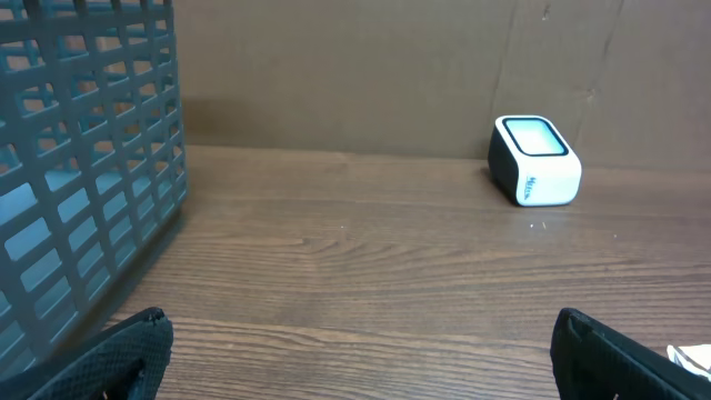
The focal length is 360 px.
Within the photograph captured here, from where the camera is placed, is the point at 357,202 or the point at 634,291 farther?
the point at 357,202

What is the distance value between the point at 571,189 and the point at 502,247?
0.498ft

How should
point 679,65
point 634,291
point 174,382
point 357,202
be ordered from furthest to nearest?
point 679,65
point 357,202
point 634,291
point 174,382

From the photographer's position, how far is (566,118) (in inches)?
22.60

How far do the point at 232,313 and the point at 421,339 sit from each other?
16.3 cm

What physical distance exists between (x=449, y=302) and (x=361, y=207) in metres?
0.183

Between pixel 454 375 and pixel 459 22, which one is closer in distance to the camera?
pixel 454 375

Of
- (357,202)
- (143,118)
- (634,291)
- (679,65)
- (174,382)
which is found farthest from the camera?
(679,65)

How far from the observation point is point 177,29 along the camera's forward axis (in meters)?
0.569

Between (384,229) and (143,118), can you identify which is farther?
(384,229)

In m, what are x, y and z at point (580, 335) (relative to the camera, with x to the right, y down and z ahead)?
(0.053, 0.032, 0.084)

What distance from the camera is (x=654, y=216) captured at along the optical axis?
0.468 metres

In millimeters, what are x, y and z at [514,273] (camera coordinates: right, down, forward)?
(160, 74, 366)

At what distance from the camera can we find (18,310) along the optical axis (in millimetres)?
200

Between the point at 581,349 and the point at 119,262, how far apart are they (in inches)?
12.79

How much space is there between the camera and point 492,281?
0.356m

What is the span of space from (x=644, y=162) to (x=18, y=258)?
78.6 cm

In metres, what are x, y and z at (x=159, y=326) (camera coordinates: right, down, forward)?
(-0.049, 0.031, 0.088)

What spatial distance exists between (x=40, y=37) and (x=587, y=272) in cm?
47.8

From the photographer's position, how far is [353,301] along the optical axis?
0.330 m

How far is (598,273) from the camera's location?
0.369 meters

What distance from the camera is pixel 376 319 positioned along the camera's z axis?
0.312 meters

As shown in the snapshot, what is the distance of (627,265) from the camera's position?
38.0cm
